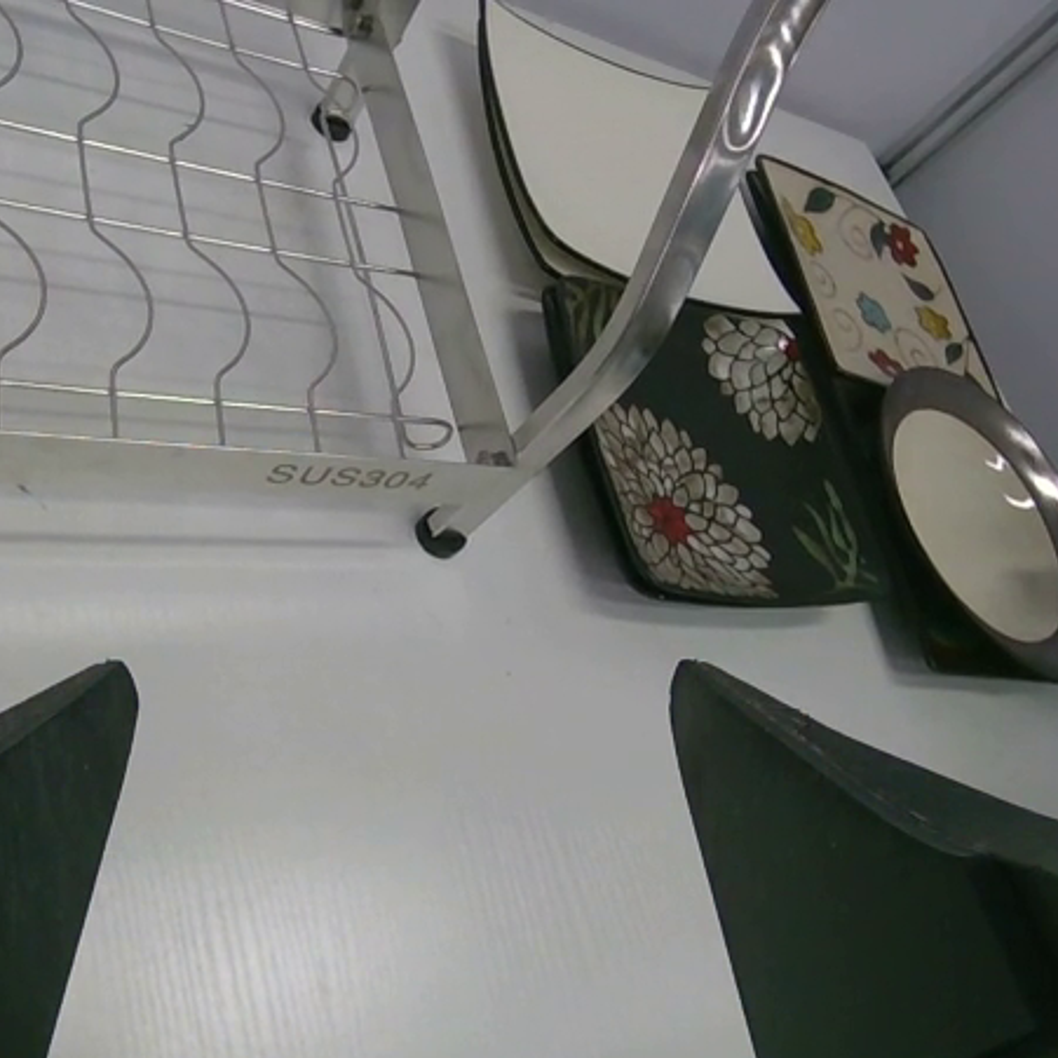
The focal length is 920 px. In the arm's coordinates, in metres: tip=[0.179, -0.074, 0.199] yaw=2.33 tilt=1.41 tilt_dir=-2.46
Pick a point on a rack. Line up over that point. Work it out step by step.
Rack: at (113, 245)
Going straight down, the gripper lands at: (141, 885)
Gap right in the picture: about -0.053 m
Gap up in the picture: about 0.267 m
Picture right, in the arm's axes = (cos(yaw), sin(yaw)) = (cos(2.33), sin(2.33)) = (-0.688, 0.725)
Picture up, in the arm's axes = (-sin(yaw), cos(yaw)) = (-0.725, -0.688)
Move = gap right * picture right + gap up * picture up = -0.053 * (-0.688, 0.725) + 0.267 * (-0.725, -0.688) = (-0.157, -0.222) m
Goal = tip + move = (0.179, -0.074) + (-0.157, -0.222) = (0.022, -0.296) m
Length of the move = sqrt((-0.157)^2 + (-0.222)^2) = 0.272 m
Lined up before moving (within 0.02 m)? 0.272 >= 0.02, so no
